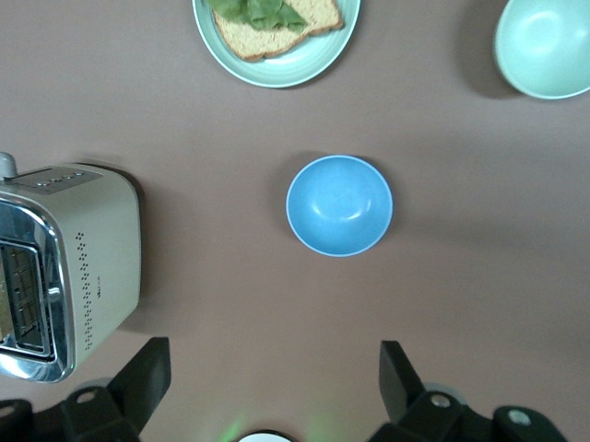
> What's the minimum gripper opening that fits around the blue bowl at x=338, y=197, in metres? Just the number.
0.138
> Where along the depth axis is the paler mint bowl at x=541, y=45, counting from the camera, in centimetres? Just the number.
40.8
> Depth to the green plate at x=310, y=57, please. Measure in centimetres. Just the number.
44.3
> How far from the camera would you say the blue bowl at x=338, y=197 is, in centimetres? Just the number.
49.9
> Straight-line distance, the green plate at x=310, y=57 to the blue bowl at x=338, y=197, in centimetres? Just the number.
18.4
